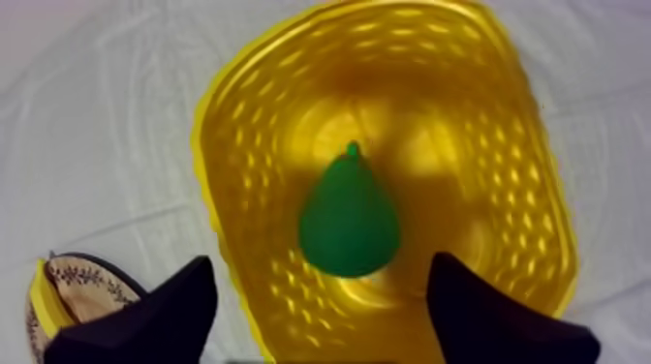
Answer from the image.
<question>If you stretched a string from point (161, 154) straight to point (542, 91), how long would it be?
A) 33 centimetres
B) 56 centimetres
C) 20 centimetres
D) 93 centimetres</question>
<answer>A</answer>
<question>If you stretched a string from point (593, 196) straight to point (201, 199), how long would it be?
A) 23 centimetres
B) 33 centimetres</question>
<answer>B</answer>
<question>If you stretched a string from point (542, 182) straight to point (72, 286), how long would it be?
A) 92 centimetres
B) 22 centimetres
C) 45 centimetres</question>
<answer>C</answer>
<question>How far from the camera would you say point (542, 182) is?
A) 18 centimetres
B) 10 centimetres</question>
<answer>A</answer>
